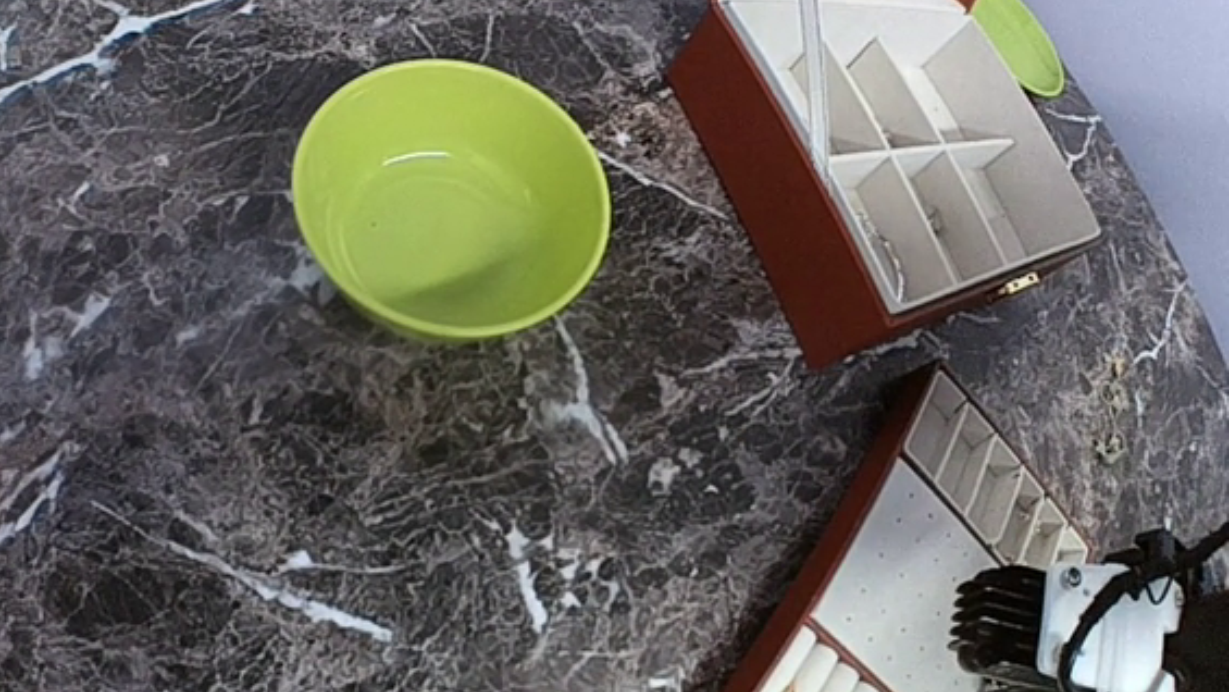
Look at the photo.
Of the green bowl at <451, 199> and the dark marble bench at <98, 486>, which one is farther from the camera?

green bowl

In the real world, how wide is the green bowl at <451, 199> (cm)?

11.2

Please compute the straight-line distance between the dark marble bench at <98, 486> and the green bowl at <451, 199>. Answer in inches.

6.9

